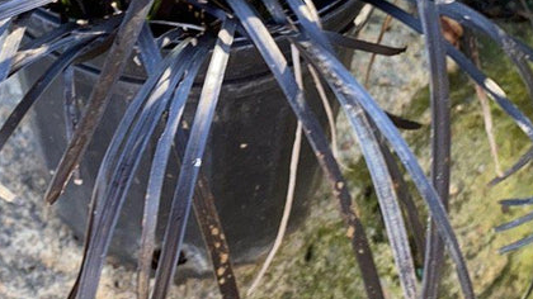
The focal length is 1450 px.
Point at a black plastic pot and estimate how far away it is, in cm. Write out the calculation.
Location: (225, 160)
Opposite edges: (45, 160), (311, 152)
Size in the image = sqrt((311 - 45)^2 + (160 - 152)^2) = 266 px
True size: about 14.0 cm
Distance from the camera = focal length * true size / size in the image = 1450 * 14.0 / 266 = 76.3 cm
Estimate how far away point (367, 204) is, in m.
0.874
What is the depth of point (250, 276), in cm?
83.4
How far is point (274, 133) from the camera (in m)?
0.750
